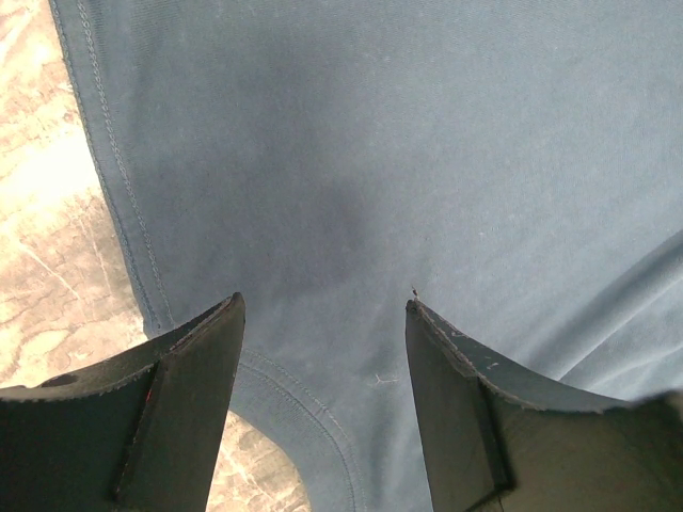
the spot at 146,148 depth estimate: 6.0 inches
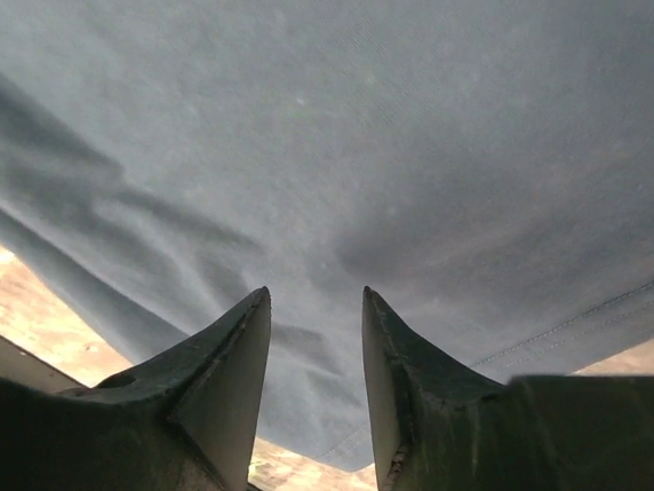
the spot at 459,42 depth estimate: 4.5 inches
